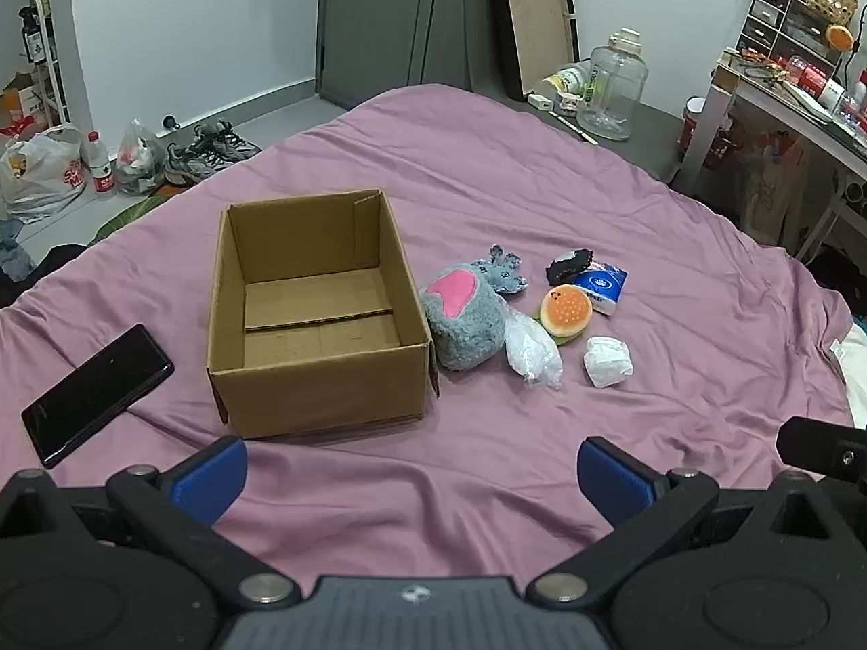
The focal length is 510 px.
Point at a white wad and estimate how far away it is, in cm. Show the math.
Pixel: (607, 361)
Edge pixels: (600, 336), (613, 385)
Apparent size = √((613 − 600)² + (385 − 336)²) = 51 px
True size ≈ 4.6 cm
Depth = focal length × true size / apparent size = 510 × 4.6 / 51 = 46.0 cm
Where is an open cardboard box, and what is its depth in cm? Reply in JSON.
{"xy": [318, 315], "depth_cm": 47.1}
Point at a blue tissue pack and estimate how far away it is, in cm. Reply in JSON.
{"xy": [603, 288], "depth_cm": 49.7}
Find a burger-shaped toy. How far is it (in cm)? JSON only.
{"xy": [565, 311], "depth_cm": 46.1}
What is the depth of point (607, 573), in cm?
6.1
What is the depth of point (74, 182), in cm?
122.5
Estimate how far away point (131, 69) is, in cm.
117.4
